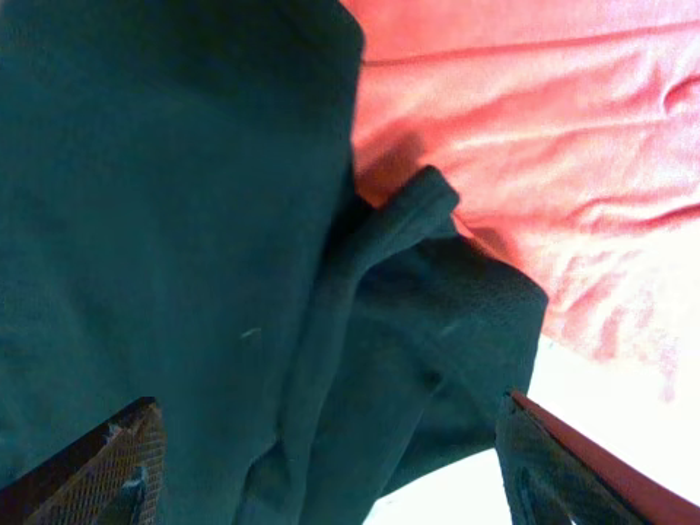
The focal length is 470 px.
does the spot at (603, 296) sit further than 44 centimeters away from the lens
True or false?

False.

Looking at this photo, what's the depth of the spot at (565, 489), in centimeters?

6.6 centimeters.

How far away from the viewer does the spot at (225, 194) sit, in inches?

8.3 inches.

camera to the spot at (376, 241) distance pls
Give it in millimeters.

189 millimeters.

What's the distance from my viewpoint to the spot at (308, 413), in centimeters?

22.1 centimeters.

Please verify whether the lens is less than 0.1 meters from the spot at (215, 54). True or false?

False.

